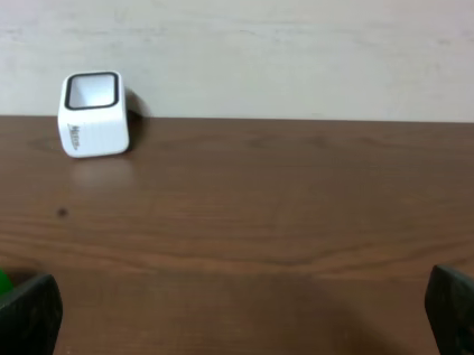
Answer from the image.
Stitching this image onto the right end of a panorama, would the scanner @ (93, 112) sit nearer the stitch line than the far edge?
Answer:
yes
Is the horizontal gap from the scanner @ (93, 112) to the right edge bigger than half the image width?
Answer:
yes
